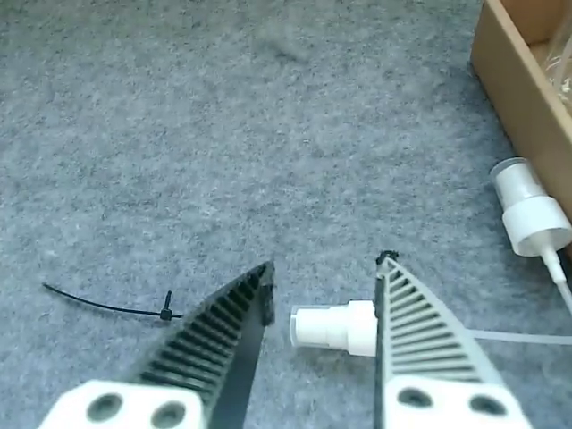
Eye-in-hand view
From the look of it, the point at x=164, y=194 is 0.226 meters from the camera.
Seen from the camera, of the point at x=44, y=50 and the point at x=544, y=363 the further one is the point at x=44, y=50.
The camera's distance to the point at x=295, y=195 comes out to 0.212 meters.
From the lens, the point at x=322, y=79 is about 0.241 meters away.
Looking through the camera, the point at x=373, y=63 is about 0.239 meters away.
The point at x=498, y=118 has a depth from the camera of 0.210 meters.
